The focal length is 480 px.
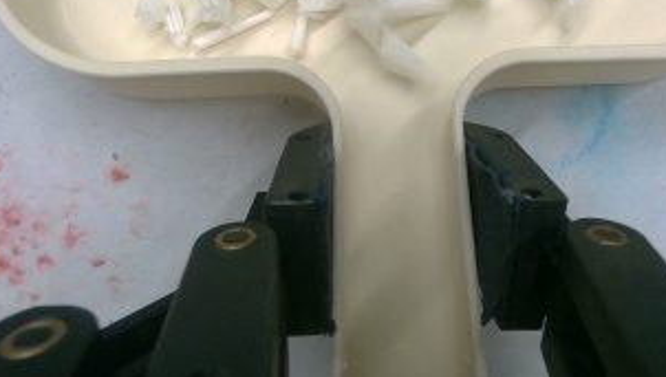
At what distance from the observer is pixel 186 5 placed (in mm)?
114

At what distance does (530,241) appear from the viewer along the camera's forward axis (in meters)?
0.063

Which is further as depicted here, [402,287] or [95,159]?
[95,159]

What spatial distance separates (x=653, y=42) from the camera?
3.97 inches

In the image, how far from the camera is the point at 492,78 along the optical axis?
9.0 centimetres

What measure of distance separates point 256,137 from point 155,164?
2.5cm

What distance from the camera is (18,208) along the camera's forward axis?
4.76 inches

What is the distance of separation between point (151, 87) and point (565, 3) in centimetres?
9.0

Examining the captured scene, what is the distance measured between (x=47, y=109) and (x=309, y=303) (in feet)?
0.315

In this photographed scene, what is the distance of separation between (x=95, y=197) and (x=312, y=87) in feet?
0.212

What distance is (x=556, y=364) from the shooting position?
0.204 ft

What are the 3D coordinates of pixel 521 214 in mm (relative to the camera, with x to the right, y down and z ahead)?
(25, 3, 61)

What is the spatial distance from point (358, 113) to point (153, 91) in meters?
0.042

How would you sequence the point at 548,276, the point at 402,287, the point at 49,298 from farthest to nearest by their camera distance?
the point at 49,298 > the point at 402,287 > the point at 548,276

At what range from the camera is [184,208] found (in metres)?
0.116

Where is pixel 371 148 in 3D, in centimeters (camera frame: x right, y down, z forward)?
(0.8, -0.8, 10.1)

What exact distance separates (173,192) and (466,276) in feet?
0.236

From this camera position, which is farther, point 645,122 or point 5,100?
point 5,100

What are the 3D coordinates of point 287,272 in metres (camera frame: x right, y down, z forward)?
(-0.006, 0.011, 0.065)

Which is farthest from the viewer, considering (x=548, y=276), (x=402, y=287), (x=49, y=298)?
(x=49, y=298)

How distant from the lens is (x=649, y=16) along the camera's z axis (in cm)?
10.2

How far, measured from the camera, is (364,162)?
0.100 meters

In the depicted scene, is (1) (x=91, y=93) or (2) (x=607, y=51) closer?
(2) (x=607, y=51)
